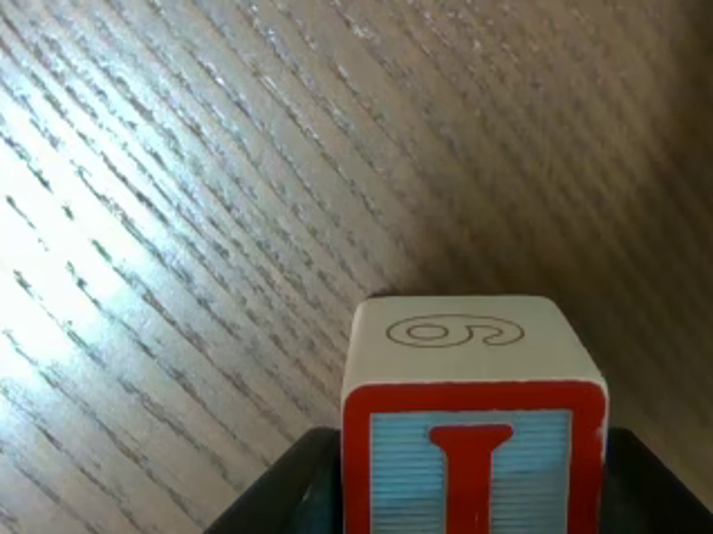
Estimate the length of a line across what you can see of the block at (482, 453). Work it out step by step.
True span ≈ 2.9 cm
Opposite edges: (344, 453), (602, 453)
Span in pixels = 602 - 344 = 258 px
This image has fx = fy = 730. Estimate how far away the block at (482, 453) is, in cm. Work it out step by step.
Depth = focal length × true span / span in pixels = 730 × 2.9 / 258 = 8.2 cm
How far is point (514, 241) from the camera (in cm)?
10.8
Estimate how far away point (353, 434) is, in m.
0.081
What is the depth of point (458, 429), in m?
0.081
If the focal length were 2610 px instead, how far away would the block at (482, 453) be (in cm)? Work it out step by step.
Depth = focal length × true span / span in pixels = 2610 × 2.9 / 258 = 29.3 cm
